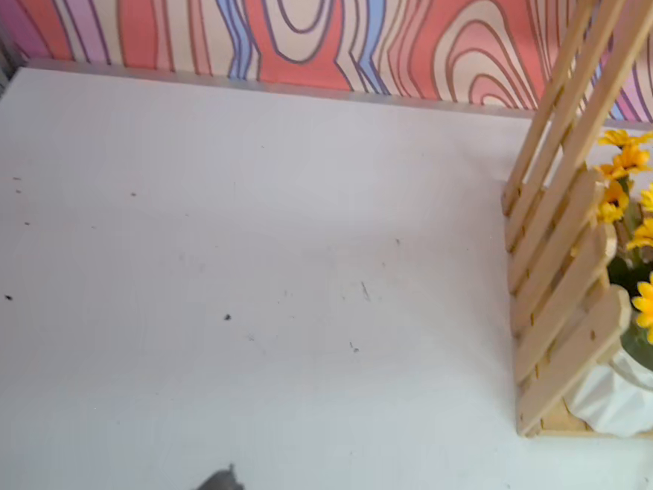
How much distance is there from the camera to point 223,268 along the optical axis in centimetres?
42.0

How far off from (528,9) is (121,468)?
1.582 feet

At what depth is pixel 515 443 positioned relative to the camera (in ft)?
1.100

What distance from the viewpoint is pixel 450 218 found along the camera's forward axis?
0.443 metres

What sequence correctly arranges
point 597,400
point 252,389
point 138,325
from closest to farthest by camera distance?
point 597,400
point 252,389
point 138,325

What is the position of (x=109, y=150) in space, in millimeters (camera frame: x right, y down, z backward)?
(-171, -76, -484)

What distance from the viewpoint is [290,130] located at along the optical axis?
502mm

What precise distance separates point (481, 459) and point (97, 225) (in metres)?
0.328

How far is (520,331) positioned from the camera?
0.367m

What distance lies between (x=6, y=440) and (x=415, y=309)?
256mm

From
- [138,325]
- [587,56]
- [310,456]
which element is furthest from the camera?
[138,325]

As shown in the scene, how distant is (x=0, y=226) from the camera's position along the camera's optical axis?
443 mm

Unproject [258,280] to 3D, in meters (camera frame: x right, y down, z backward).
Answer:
(-0.046, 0.024, -0.414)

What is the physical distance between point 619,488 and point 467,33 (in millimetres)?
412

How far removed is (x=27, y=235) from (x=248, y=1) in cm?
25.3

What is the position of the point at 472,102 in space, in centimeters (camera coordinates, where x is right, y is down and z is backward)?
(16.9, -15.6, -55.5)

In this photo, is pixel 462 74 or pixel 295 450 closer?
pixel 295 450

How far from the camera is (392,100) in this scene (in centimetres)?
53.9

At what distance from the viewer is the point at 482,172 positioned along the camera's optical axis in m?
0.473

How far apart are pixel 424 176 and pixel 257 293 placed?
0.179 metres

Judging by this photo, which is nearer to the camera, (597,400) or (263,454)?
(597,400)

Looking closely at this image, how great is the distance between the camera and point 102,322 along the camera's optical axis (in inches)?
15.73

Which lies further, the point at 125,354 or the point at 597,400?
the point at 125,354
